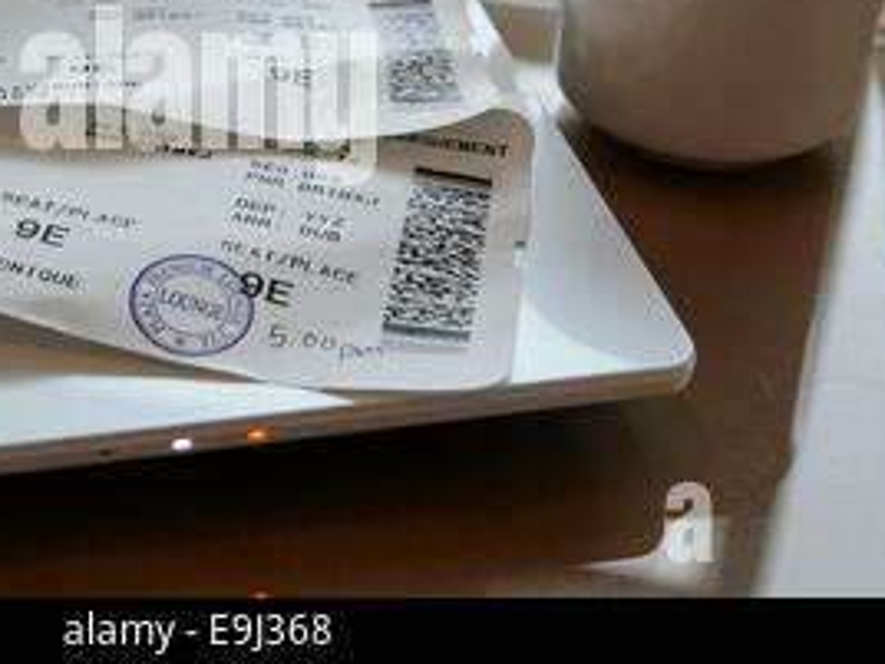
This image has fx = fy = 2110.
- What's the as-the-crow-flies distance from the barcode at (440, 259) to the purple ink stamp at (189, 305)?
- 4.8 cm
- How far away from the viewer does the point at (206, 259) sit?
- 38.6 cm
- Distance of the purple ink stamp at (189, 305) from the lens?
- 37.9 cm
- How much distance lies between the white paper at (8, 54) and the point at (777, 236), point to point?
- 16.2 cm
- Quick one: depth of the white paper at (8, 54)?
- 43.5 cm
- does the camera sit more than 30 cm from the point at (777, 236)
Return a boolean.
- true
